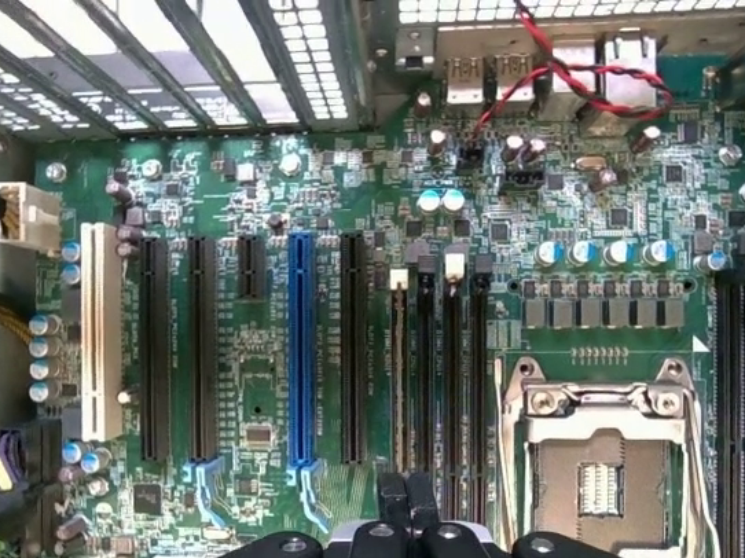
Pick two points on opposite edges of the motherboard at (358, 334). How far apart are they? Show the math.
Physical size ≈ 27.2 cm
Edges: (31, 347), (720, 321)
Apparent size = √((720 - 31)² + (347 - 321)²) = 689 px
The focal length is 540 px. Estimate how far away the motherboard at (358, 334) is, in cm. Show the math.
Distance from the camera = focal length · physical size / apparent size = 540 · 27.2 / 689 = 21.3 cm
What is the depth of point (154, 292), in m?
0.21
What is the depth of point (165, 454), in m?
0.22
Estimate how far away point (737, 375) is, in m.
0.20
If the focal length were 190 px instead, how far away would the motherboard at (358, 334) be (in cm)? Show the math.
Distance from the camera = focal length · physical size / apparent size = 190 · 27.2 / 689 = 7.5 cm
